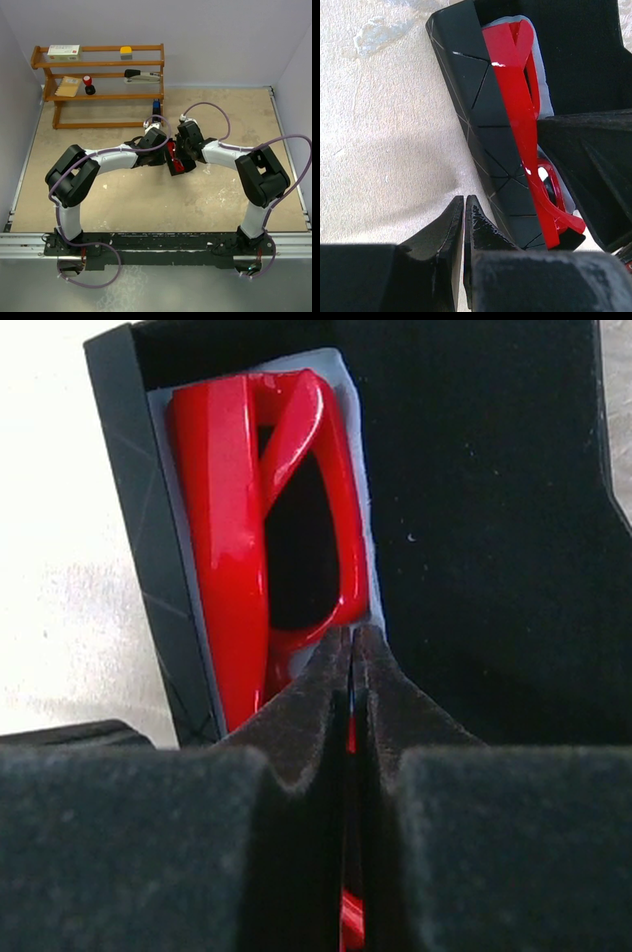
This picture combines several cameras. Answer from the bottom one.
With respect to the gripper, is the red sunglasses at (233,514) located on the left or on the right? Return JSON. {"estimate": "left"}
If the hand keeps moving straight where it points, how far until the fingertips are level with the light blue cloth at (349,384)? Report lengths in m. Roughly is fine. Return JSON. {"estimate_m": 0.04}
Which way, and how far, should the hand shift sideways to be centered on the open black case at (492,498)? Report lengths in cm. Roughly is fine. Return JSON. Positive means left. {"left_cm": -3}
